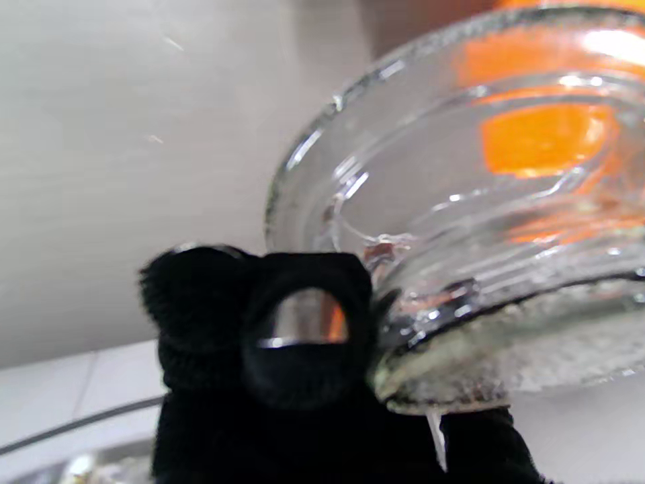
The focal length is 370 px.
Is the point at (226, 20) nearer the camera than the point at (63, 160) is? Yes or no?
Yes
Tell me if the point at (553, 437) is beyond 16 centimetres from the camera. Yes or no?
Yes
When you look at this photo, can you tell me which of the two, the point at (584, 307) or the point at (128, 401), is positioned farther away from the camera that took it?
The point at (128, 401)
